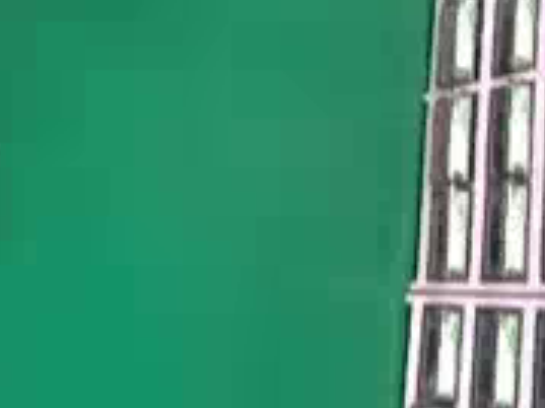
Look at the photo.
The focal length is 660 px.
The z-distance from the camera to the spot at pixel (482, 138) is 21.5 in.
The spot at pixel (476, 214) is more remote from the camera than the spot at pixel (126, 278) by 7.6 in.
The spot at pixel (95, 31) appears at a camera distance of 13.2 in.
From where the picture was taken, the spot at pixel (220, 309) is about 15.6 in away.
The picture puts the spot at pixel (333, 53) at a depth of 19.5 in.
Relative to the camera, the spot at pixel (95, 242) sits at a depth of 13.0 in.
